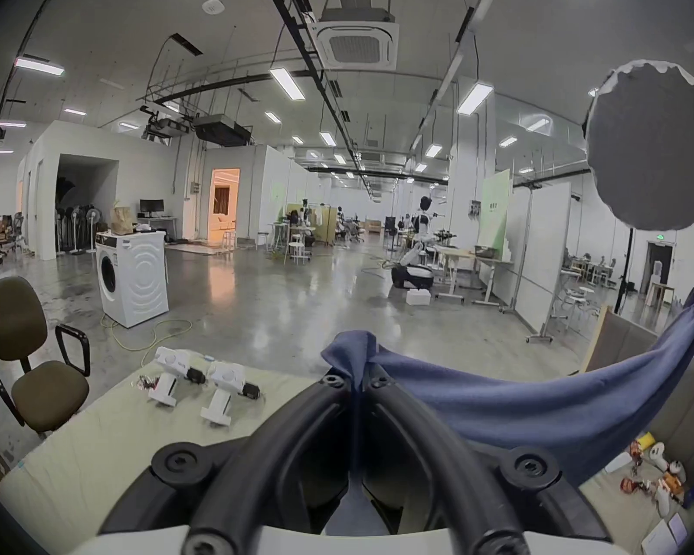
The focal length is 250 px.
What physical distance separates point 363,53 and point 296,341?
3.414 meters

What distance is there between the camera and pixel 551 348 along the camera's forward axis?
6.492 feet

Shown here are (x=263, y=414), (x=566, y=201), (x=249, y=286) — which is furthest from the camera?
(x=249, y=286)

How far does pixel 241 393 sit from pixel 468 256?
11.394 feet

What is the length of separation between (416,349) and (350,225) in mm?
5159

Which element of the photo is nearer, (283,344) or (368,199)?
(283,344)

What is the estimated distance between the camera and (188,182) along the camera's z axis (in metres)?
5.818

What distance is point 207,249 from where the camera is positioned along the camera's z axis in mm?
5601

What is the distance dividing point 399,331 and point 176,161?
7.396 meters

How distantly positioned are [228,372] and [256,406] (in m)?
0.166

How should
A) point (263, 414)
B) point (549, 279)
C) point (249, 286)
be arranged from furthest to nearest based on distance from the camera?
point (249, 286)
point (549, 279)
point (263, 414)

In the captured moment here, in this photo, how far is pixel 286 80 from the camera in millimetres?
3162

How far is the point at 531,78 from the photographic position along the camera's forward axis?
318.0 cm

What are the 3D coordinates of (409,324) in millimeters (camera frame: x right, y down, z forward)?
(688, 535, 2658)

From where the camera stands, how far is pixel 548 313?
2.111 meters

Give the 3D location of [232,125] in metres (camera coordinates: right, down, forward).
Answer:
(-3.047, -3.885, 5.178)

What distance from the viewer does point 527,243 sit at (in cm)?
273.8

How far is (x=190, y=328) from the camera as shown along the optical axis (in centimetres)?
199.7

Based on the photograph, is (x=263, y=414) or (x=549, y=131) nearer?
(x=263, y=414)

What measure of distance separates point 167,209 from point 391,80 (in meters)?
7.212

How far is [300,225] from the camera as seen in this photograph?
6174 mm

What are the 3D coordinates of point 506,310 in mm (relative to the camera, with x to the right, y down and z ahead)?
(2295, 518, 3067)
